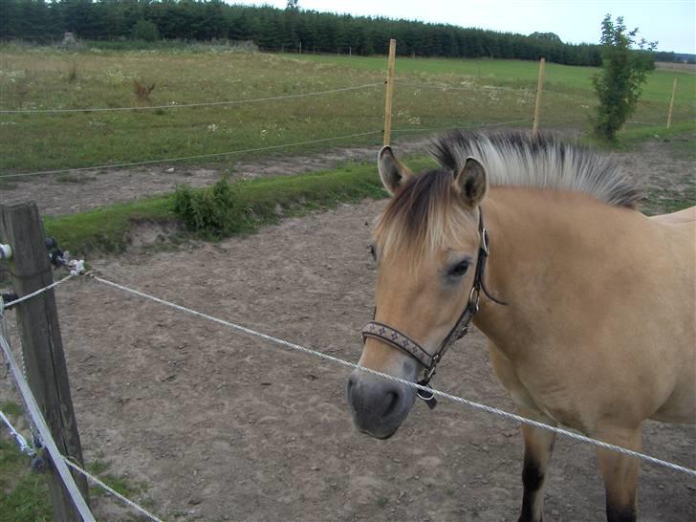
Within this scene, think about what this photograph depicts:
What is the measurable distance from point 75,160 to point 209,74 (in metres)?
16.6

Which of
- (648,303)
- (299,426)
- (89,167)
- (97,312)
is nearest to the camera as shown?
(648,303)

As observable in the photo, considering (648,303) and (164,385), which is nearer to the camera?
(648,303)

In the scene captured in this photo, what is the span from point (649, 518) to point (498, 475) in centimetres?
83

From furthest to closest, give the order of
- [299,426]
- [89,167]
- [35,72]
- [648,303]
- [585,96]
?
[585,96] → [35,72] → [89,167] → [299,426] → [648,303]

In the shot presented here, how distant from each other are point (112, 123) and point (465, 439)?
11088 mm

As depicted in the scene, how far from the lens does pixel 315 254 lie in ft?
22.1

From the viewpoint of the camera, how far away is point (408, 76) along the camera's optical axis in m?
29.2

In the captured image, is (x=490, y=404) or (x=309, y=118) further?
(x=309, y=118)

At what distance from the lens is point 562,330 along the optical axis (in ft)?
7.78

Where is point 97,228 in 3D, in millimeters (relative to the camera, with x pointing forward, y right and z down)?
(6312, -2814, -361)

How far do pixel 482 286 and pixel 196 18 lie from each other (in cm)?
5682

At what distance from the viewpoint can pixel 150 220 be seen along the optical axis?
681cm

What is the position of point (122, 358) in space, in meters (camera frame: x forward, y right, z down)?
(4.44, -1.78, 0.78)

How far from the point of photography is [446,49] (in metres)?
56.1

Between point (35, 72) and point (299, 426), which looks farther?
point (35, 72)

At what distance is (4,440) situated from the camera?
11.4 feet

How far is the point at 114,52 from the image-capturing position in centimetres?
3709

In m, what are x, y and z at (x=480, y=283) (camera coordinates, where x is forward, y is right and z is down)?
(2.12, 0.50, 0.08)

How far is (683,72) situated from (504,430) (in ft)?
195

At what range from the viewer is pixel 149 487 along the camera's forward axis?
3.19 m

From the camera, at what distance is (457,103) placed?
20438mm

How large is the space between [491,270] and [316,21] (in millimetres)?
52845
